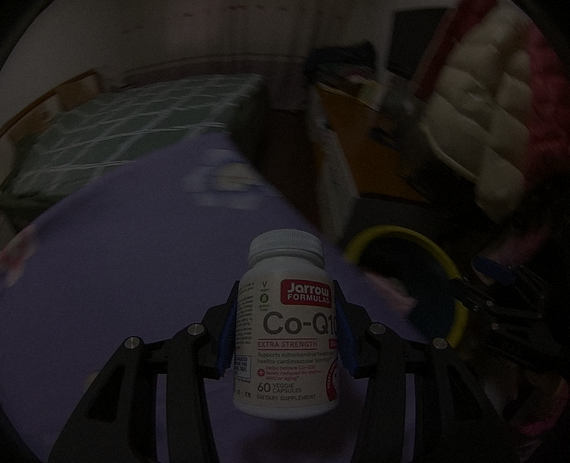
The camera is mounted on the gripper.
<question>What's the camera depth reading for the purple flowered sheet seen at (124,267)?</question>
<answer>Approx. 204 millimetres.</answer>
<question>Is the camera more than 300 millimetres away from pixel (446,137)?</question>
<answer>Yes.</answer>
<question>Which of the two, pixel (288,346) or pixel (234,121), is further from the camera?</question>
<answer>Pixel (234,121).</answer>
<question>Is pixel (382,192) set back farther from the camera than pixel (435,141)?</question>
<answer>Yes.</answer>
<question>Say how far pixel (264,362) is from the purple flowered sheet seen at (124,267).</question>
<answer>Approx. 220 millimetres.</answer>
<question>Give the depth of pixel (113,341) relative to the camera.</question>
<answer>Approx. 150 millimetres.</answer>
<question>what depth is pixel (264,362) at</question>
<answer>Approx. 74 millimetres.</answer>
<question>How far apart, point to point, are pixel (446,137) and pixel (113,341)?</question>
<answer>Approx. 657 millimetres.</answer>
